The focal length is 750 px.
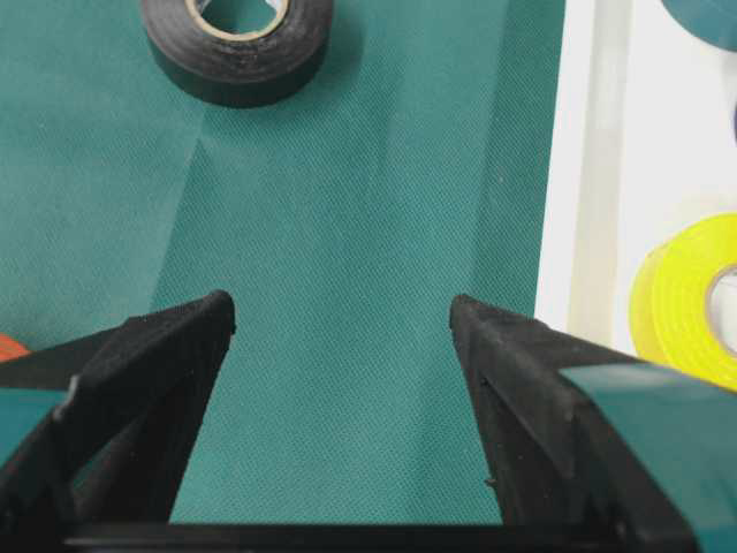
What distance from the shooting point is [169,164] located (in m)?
0.27

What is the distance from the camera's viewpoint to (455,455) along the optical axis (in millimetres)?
255

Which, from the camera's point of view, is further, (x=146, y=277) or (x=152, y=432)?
(x=146, y=277)

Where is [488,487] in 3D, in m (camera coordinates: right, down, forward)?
(0.042, 0.068, 0.253)

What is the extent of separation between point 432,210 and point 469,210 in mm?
14

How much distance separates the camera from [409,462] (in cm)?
25.2

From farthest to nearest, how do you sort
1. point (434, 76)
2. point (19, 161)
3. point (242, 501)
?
point (434, 76), point (19, 161), point (242, 501)

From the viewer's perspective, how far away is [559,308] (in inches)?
8.95

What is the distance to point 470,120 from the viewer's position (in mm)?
292

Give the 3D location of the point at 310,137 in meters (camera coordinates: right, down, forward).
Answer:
(-0.020, -0.056, 0.281)

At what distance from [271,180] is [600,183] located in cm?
12.6

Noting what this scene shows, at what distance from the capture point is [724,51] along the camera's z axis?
0.31 metres

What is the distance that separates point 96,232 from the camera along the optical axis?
262 millimetres

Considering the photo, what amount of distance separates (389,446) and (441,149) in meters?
0.11

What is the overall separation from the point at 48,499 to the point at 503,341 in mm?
70

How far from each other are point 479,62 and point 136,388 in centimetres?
23.5

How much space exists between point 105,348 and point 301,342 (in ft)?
0.50

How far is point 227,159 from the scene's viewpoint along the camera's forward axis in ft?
0.90

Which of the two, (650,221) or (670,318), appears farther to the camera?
(650,221)

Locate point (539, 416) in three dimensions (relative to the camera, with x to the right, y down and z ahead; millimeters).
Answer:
(24, 18, 103)

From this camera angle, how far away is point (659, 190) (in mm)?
291

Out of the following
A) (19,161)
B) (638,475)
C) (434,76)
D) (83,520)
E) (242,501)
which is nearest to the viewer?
(638,475)
